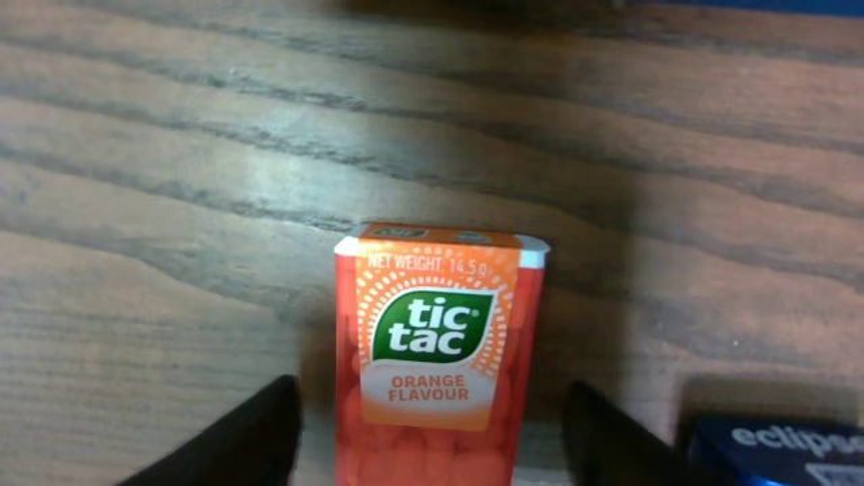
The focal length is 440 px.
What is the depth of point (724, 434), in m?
0.093
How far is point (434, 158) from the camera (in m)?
0.089
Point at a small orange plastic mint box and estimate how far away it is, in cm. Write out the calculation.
Location: (439, 285)
Opposite edges: (338, 354), (529, 354)
Size in pixels = 529 - 338 = 191 px
Real size ≈ 3.6 cm
Depth = focal length · real size / size in pixels = 440 · 3.6 / 191 = 8.3 cm
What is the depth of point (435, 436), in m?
0.085
